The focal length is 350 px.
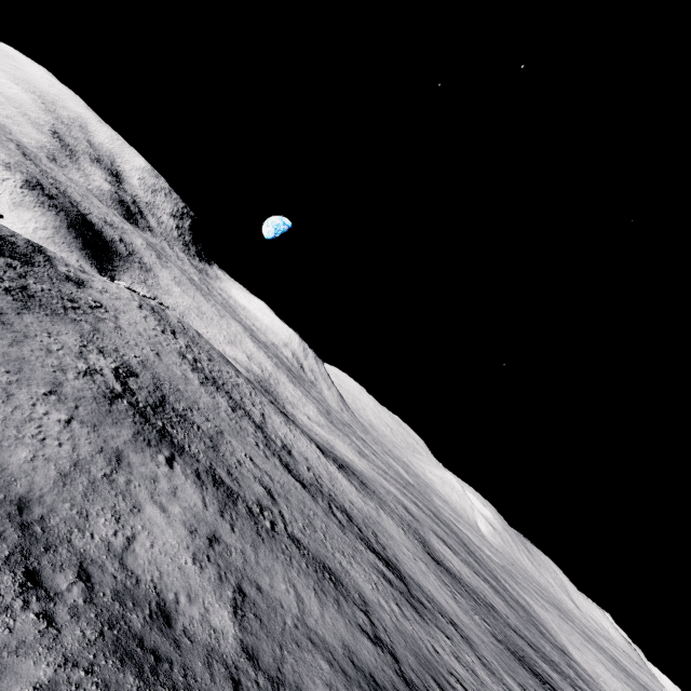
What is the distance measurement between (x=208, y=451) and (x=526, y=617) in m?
80.1

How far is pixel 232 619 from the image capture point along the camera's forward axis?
9250mm

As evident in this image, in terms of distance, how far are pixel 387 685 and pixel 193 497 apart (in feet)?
31.1

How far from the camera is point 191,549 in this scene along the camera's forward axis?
420 inches

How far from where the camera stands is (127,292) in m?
41.6

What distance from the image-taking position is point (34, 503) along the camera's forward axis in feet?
26.8

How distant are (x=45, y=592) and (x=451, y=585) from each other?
41.6 meters

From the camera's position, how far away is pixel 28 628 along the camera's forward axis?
5656 millimetres

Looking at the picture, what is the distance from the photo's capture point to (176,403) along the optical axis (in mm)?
22391

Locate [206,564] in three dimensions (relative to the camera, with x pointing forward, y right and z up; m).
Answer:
(10.55, -4.24, -6.68)

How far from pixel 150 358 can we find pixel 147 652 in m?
22.9

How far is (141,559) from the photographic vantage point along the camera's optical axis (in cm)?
895

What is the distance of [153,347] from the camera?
29547 mm

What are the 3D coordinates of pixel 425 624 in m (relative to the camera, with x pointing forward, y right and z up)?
(20.50, 4.77, -16.56)

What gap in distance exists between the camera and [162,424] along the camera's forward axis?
17.4 metres

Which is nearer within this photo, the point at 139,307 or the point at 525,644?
the point at 139,307

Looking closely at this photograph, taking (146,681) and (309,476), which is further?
(309,476)

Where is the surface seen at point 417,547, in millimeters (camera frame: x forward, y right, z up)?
(41719, 8670, -24445)

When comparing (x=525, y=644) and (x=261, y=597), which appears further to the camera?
(x=525, y=644)

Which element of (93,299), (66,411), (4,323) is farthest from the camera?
(93,299)

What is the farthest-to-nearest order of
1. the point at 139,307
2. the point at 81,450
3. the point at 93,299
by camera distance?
the point at 139,307, the point at 93,299, the point at 81,450

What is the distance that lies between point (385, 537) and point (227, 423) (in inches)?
782

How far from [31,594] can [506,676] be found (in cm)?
2944
